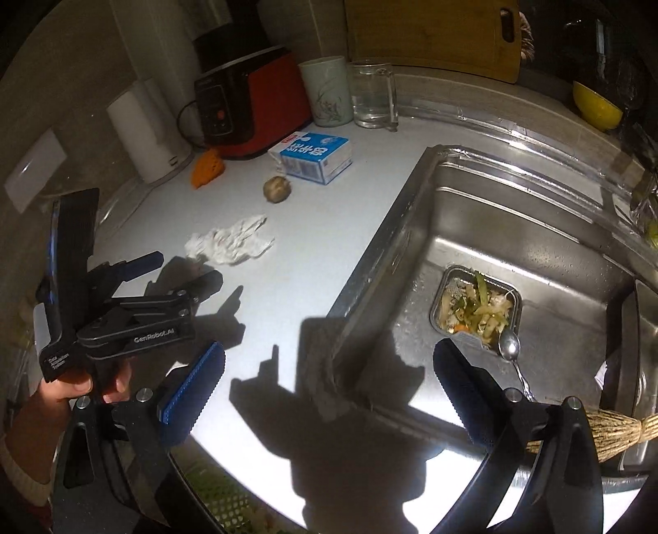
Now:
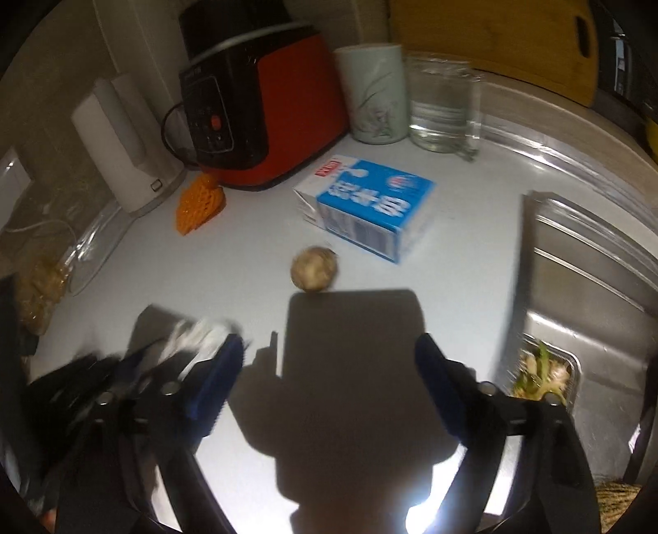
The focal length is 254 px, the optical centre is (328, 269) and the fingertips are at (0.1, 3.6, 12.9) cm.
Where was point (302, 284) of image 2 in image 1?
[268, 194]
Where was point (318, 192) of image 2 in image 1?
[281, 150]
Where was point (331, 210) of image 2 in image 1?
[287, 159]
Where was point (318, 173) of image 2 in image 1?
[283, 141]
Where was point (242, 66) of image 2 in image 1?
[239, 78]
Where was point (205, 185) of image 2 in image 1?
[212, 156]
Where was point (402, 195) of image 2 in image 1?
[326, 146]
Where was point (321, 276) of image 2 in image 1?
[278, 188]
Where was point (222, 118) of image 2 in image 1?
[225, 111]
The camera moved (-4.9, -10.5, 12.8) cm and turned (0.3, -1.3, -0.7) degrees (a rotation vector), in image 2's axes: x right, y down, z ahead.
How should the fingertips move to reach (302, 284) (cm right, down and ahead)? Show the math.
Match in image 1: (268, 194)
Lens distortion: too large to triangulate
Estimated depth ≈ 17.8 cm
Right of the camera = (x − centre x) × depth / focal length = (302 − 328) × 17.8 / 254 = -1.8 cm
Down from the camera = (y − centre y) × depth / focal length = (284 − 269) × 17.8 / 254 = 1.1 cm
Offset = (right, down, depth) − fingertips = (-1.8, 1.1, 17.8) − (0.1, 3.6, 12.9) = (-1.9, -2.5, 4.9) cm
Between the fingers? no
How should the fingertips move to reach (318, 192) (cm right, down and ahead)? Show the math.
Match in image 1: (281, 150)
Lens distortion: too large to triangulate
Estimated depth ≈ 20.1 cm
Right of the camera ≈ -0.8 cm
Down from the camera ≈ -6.4 cm
Offset = (right, down, depth) − fingertips = (-0.8, -6.4, 20.1) − (0.1, 3.6, 12.9) = (-0.9, -10.0, 7.2) cm
Between the fingers? no
